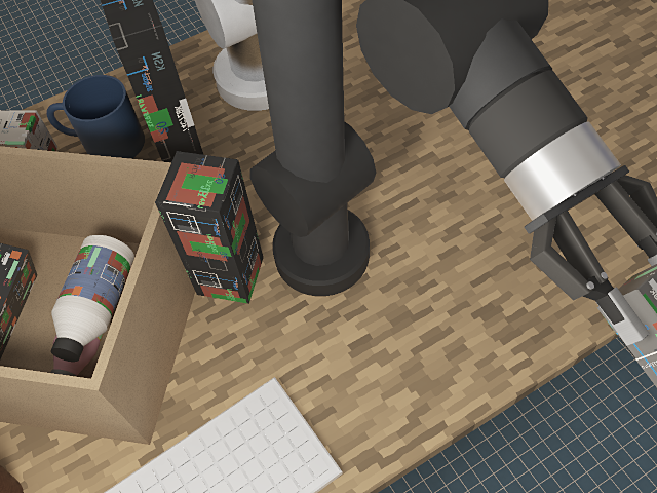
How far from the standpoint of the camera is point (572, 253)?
17.15 inches

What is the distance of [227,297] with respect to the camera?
839 millimetres

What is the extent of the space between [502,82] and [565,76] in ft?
2.097

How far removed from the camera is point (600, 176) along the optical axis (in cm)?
42.8

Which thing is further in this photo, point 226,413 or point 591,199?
point 591,199

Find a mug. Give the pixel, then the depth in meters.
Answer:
(107, 129), 0.911 meters

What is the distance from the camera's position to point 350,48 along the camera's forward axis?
3.512 ft

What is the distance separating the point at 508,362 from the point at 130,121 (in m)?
0.585

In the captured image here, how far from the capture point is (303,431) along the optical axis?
2.418 ft

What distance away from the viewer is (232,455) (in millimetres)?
731

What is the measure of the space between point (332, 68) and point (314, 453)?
1.308 ft

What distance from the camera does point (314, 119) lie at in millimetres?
606

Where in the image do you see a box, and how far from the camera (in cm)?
[211, 225], 69.9 cm

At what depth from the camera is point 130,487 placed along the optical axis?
71.6 cm

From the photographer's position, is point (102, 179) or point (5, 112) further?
point (5, 112)

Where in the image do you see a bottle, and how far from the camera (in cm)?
(89, 295), 73.3 cm

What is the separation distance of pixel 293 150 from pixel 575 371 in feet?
4.108

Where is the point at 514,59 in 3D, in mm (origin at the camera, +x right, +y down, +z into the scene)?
(120, -121, 442)

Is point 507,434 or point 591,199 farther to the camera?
point 507,434

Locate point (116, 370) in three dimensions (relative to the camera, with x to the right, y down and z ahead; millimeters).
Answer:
(-200, 117, 646)
